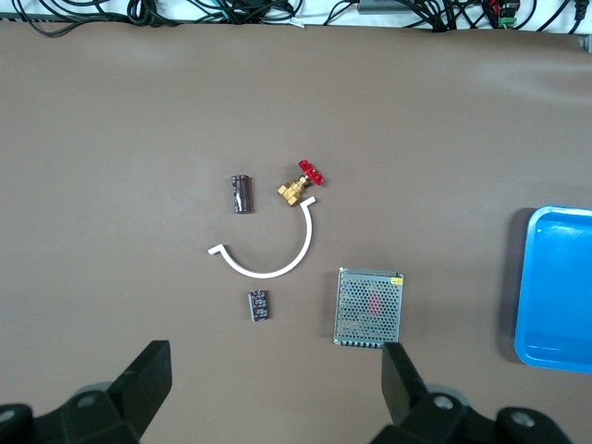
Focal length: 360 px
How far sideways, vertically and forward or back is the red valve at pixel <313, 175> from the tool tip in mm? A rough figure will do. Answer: 32 right; 107 up; 426 forward
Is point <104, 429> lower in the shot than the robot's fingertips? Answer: yes
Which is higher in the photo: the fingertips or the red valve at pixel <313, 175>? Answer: the red valve at pixel <313, 175>
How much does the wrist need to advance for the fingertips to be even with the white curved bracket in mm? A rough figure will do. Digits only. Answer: 432
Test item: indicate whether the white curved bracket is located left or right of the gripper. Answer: left
